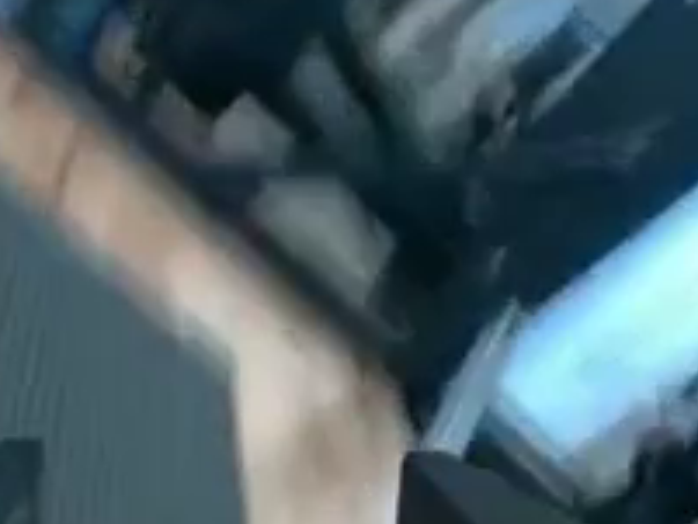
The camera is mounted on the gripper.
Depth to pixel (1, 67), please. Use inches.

~19.7 in

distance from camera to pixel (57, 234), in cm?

~44.0 cm

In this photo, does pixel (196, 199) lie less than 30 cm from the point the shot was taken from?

no

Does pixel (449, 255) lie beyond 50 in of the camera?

no

